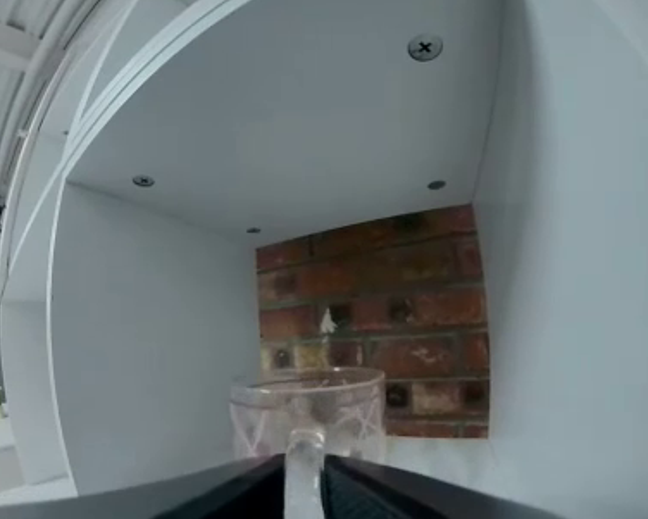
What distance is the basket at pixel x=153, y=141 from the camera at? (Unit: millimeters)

I can't tell, because I don't see any basket.

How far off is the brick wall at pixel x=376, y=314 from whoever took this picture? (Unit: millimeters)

346 millimeters from the camera.

